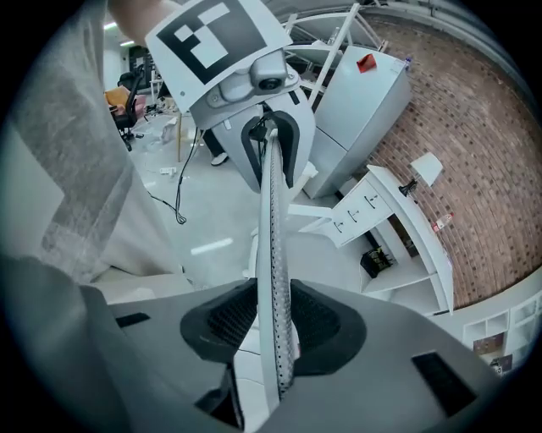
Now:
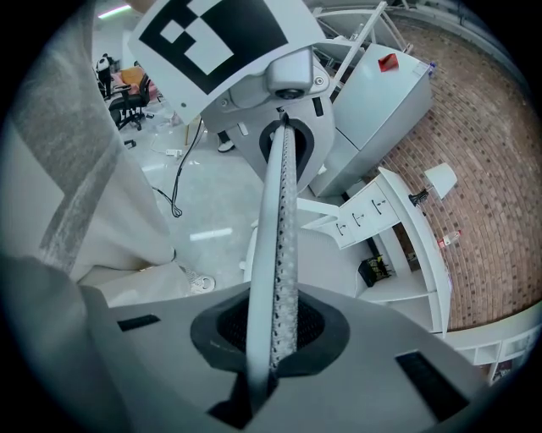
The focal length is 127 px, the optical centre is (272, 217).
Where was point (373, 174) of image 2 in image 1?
[363, 170]
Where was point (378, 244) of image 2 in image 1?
[376, 237]
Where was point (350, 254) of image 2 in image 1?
[350, 249]
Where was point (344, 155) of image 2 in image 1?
[333, 156]
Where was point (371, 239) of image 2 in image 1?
[369, 233]
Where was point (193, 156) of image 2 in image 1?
[188, 172]
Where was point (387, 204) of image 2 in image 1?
[379, 198]
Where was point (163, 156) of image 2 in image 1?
[158, 175]
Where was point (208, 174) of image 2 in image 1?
[205, 189]
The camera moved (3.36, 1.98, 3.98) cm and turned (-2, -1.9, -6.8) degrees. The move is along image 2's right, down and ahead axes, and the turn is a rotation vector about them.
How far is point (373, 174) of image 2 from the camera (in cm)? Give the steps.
In image 1: (363, 170)
Lens distortion: too large to triangulate
Depth ≈ 120.4 cm
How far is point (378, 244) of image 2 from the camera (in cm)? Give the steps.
In image 1: (376, 237)
Lens distortion: too large to triangulate
Depth ≈ 121.1 cm
